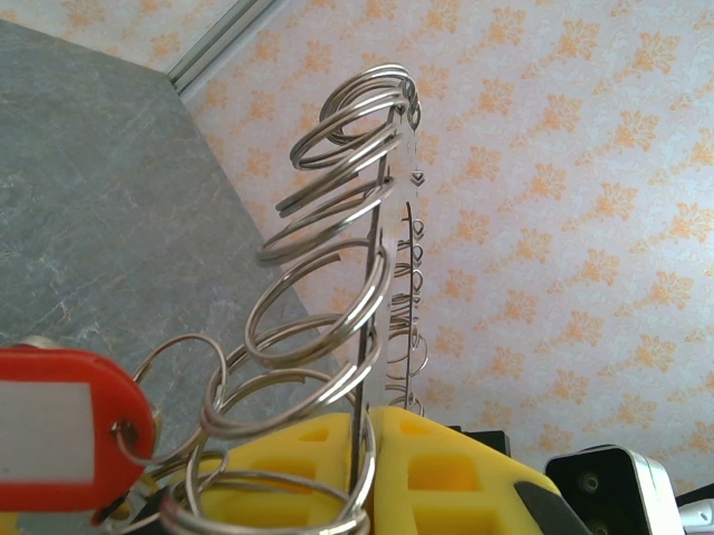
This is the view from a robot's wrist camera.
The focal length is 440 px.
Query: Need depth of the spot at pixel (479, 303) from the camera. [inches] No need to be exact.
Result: 27 in
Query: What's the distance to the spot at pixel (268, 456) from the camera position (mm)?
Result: 72 mm
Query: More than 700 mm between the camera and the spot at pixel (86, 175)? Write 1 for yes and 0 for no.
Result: 0
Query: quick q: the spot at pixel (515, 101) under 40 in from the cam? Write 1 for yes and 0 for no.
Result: 1
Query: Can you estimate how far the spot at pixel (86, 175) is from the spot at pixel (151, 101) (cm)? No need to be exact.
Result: 23 cm
